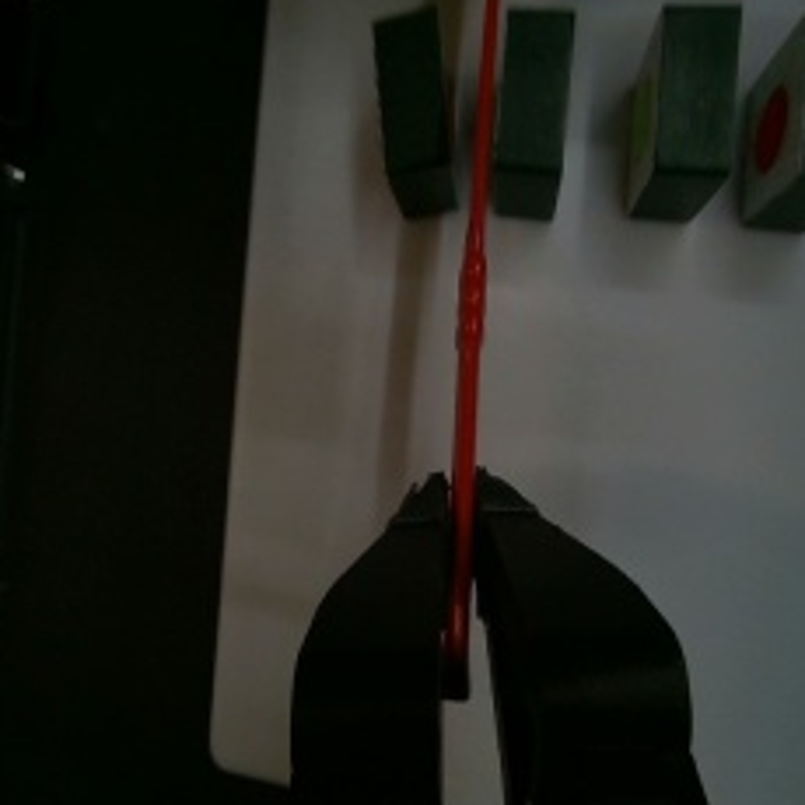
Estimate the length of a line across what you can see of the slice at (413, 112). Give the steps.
Physical size ~ 2.1 cm
Edge pixels: (383, 115), (446, 109)
Apparent size = sqrt((446 - 383)**2 + (115 - 109)**2) = 63 px
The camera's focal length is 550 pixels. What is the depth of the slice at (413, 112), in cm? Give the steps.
Depth = focal length * physical size / apparent size = 550 * 2.1 / 63 = 18.3 cm
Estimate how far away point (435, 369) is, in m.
0.215
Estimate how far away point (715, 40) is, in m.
0.166
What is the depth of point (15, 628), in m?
0.243
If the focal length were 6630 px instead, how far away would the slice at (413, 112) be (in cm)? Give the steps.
Depth = focal length * physical size / apparent size = 6630 * 2.1 / 63 = 221.0 cm
